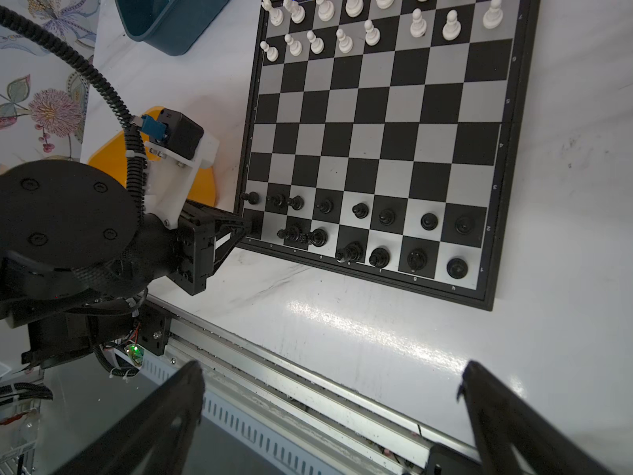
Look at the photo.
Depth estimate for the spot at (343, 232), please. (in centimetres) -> 29.8
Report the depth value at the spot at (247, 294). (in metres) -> 0.389
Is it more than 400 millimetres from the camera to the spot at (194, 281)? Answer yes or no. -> No.
